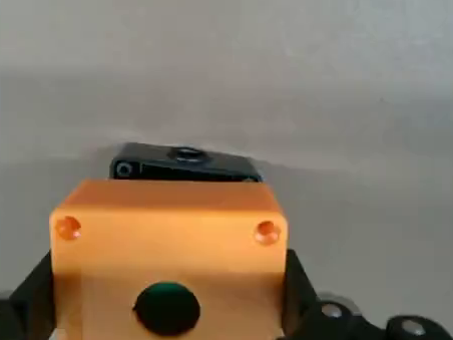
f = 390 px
The span of the green button from edge to edge is 2.1 centimeters.
Looking at the black block and the green button, the camera sits closer to the green button.
In the real scene, the green button at (165, 309) and the orange button box at (168, 253) are separated by 2.1 centimeters, point to point.
